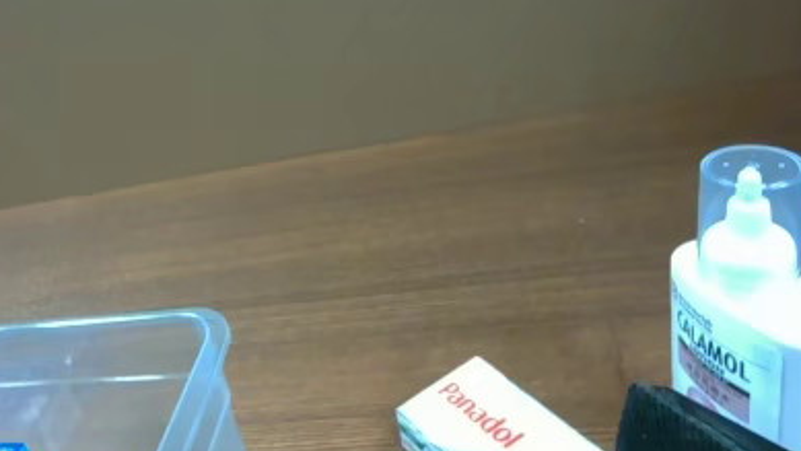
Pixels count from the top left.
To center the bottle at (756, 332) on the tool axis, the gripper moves 5.5 in to the right and 2.5 in down.
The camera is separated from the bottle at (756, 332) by 8.3 in.
